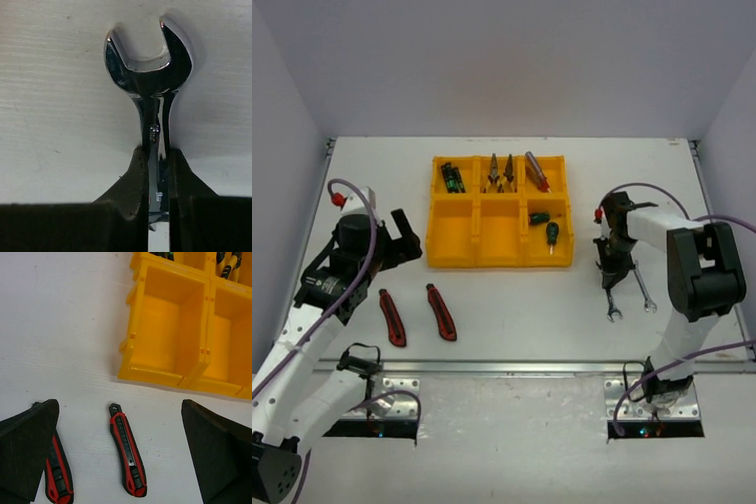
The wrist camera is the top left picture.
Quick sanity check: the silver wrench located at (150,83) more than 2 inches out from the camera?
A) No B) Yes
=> B
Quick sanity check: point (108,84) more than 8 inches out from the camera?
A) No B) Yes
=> A
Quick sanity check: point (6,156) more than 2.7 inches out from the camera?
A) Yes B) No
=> A
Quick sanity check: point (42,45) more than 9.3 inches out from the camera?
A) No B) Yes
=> A
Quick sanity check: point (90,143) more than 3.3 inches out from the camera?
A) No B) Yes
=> B
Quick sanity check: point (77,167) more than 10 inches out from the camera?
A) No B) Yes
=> A
